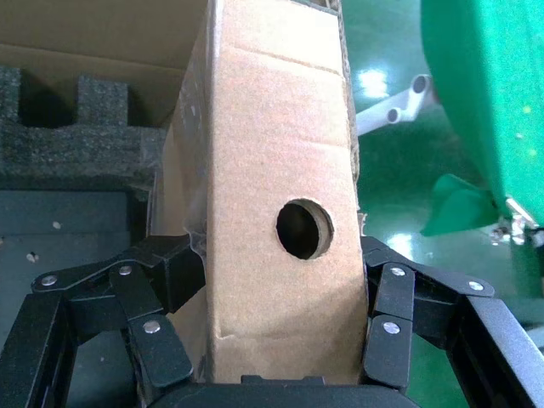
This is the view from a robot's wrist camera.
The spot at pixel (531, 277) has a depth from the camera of 1066 mm.
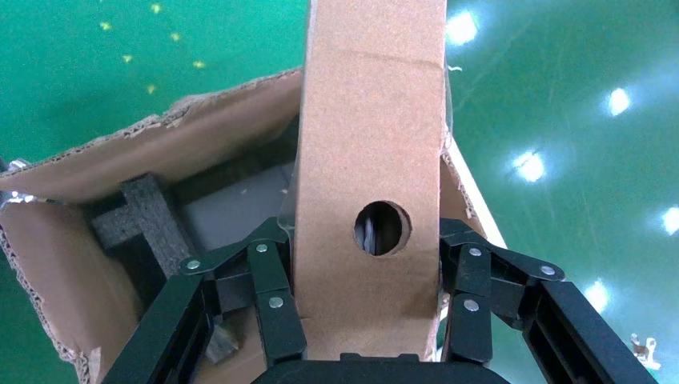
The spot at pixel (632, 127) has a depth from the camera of 714 mm.
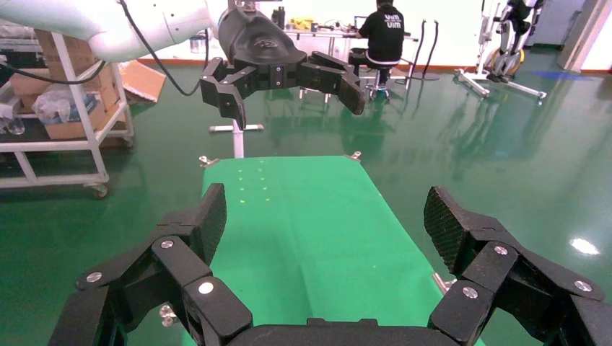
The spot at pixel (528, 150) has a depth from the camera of 2851 mm.
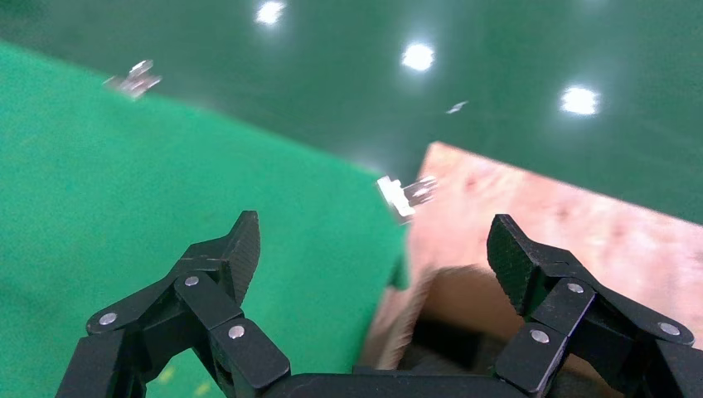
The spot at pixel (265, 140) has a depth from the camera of 495 mm.
